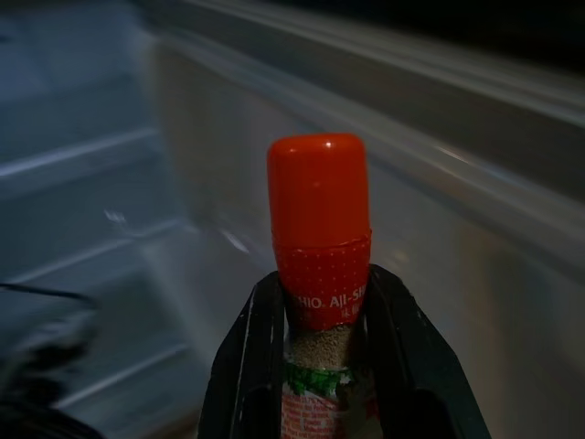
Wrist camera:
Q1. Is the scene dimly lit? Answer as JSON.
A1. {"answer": "yes"}

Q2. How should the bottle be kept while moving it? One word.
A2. Upright

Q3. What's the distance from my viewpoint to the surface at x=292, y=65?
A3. Approx. 17.2 centimeters.

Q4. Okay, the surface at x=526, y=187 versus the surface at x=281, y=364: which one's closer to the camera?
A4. The surface at x=281, y=364.

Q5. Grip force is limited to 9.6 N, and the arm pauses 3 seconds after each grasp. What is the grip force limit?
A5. The grip force limit is 9.6 N.

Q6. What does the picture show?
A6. A black gripper holds a small seasoning bottle with a red cap in front of a blurry, dimly lit pale surface.

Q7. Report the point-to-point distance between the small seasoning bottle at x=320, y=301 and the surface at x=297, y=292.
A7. Approx. 0.6 centimeters.

